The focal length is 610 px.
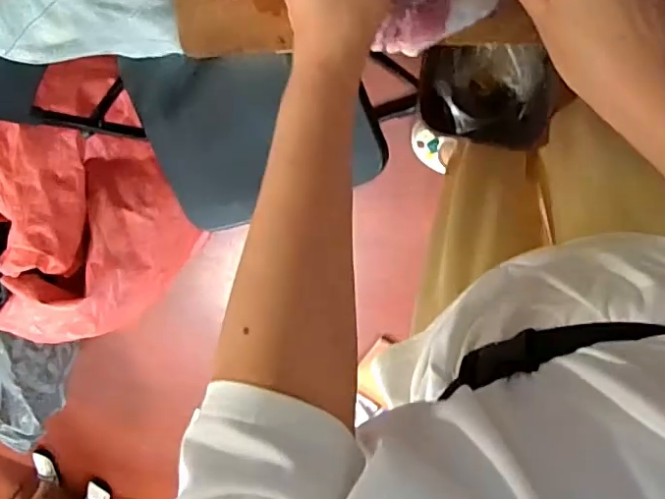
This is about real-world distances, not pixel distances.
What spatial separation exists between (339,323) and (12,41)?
1.879 feet

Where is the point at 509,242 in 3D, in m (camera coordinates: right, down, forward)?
(0.203, -0.008, 0.677)

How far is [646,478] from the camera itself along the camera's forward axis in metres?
0.215

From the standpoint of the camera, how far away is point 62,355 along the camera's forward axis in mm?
1693

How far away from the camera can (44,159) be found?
1058 millimetres

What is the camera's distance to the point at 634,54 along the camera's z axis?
0.266m

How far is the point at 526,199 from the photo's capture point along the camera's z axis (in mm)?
808

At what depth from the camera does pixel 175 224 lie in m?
1.206

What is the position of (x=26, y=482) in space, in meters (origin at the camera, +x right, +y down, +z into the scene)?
(-1.708, 1.238, 2.820)

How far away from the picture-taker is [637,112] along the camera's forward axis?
0.867 feet

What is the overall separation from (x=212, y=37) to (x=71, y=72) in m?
0.841

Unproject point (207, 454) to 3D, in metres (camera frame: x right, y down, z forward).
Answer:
(-0.063, 0.099, 0.278)

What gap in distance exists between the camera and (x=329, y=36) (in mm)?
307

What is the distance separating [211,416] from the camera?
11.66 inches
